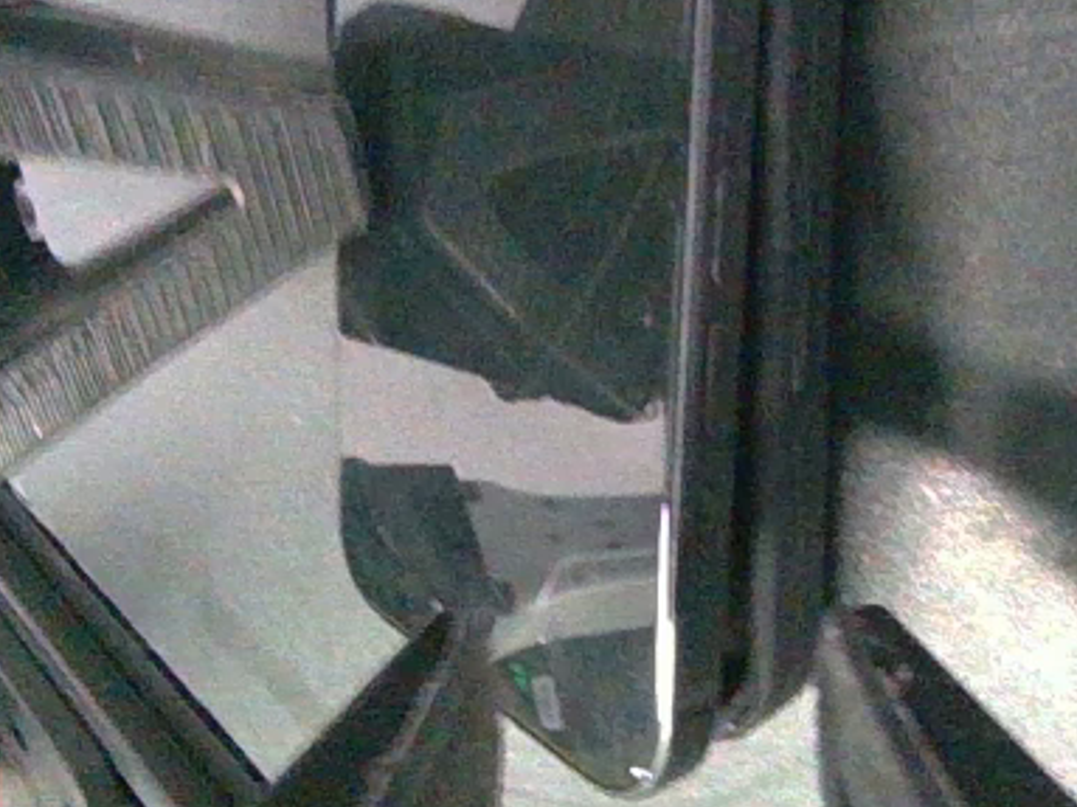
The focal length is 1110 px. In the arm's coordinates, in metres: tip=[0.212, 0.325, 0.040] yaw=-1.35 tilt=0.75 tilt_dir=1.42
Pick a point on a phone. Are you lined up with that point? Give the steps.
Phone: at (591, 37)
Where the gripper would land if it went straight down: (804, 574)
Gap right in the image ≈ -0.024 m
Gap up in the image ≈ 0.054 m
Image right, in the arm's axes = (cos(yaw), sin(yaw)) = (cos(-1.35), sin(-1.35)) = (0.219, -0.976)
Image up, in the arm's axes = (-sin(yaw), cos(yaw)) = (0.976, 0.219)
Move = gap right · image right + gap up · image up = -0.024 · (0.219, -0.976) + 0.054 · (0.976, 0.219) = (0.047, 0.035) m
Target = tip + move = (0.212, 0.325) + (0.047, 0.035) = (0.259, 0.360) m
Length of the move = √(0.047² + 0.035²) = 0.059 m
Lined up (within 0.02 m)? 0.059 ≥ 0.02, so no
